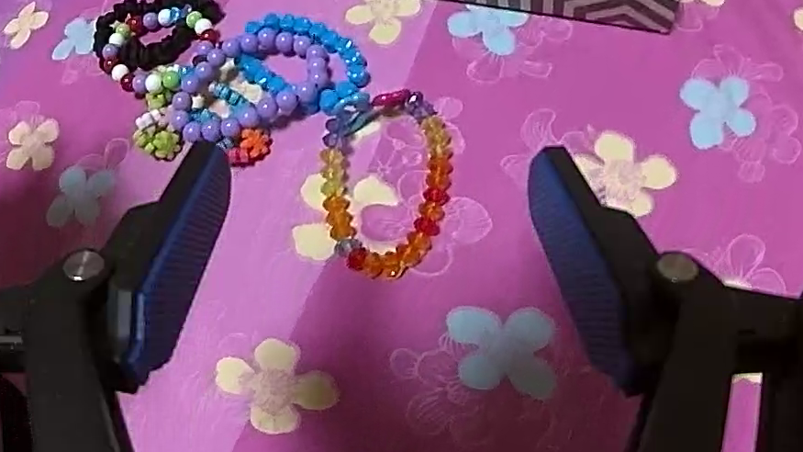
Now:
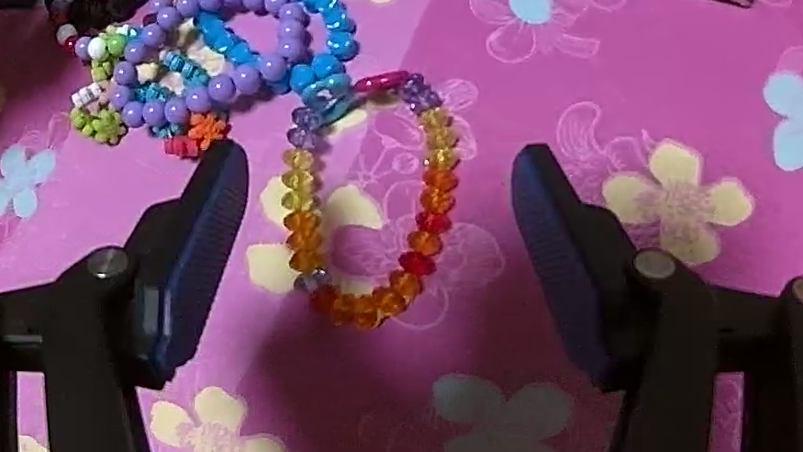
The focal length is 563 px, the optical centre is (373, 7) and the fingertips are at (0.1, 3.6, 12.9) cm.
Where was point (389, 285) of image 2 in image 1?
[407, 242]
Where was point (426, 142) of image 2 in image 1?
[427, 141]
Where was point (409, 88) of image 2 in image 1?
[412, 102]
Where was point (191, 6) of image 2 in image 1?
[234, 49]
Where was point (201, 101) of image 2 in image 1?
[252, 119]
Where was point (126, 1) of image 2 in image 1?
[170, 46]
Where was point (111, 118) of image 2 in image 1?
[170, 138]
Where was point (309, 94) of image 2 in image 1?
[338, 109]
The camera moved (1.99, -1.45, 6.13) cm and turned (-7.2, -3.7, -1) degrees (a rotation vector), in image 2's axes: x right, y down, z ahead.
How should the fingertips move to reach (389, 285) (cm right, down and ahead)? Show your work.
Same point in image 1: (407, 242)
Lens distortion: large, but it mostly cancels out here
Corrected for the turn = (407, 242) rotated by (7.2, 3.7, 1) degrees = (438, 165)
Shift in y = 165 - 285 = -120 px
Pixels from centre = 165 - 7 = 158 px
Depth = (focal length * move down - pixels from centre * move ahead) / shift = (563 * (-1.45) - 158 * 6.13) / (-120) = (-816.35 - 968.54) / (-120) = -1784.89 / (-120) = 14.9 cm
Right of the camera: about 0.5 cm
Down from the camera: about 8.1 cm
Offset = (right, down, depth) - fingertips = (0.5, 8.1, 14.9) - (0.1, 3.6, 12.9) = (0.4, 4.5, 2.0) cm
If I closed now, would that point be between the fingertips? no
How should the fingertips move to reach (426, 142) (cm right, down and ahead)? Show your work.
Same point in image 1: (427, 141)
Lens distortion: small
Corrected for the turn = (427, 141) rotated by (7.2, 3.7, 1) degrees = (461, 70)
Shift in y = 70 - 142 = -72 px
Pixels from centre = 70 - 7 = 63 px
Depth = (focal length * move down - pixels from centre * move ahead) / shift = (563 * (-1.45) - 63 * 6.13) / (-72) = (-816.35 - 386.19) / (-72) = -1202.54 / (-72) = 16.7 cm
Right of the camera = (x - centre x) * depth / focal length = (426 - 373) * 16.7 / 563 = 1.6 cm
Down from the camera = (y - centre y) * depth / focal length = (142 - 7) * 16.7 / 563 = 4.0 cm
Offset = (right, down, depth) - fingertips = (1.6, 4.0, 16.7) - (0.1, 3.6, 12.9) = (1.5, 0.4, 3.8) cm
If I closed now, would that point be between the fingertips? no
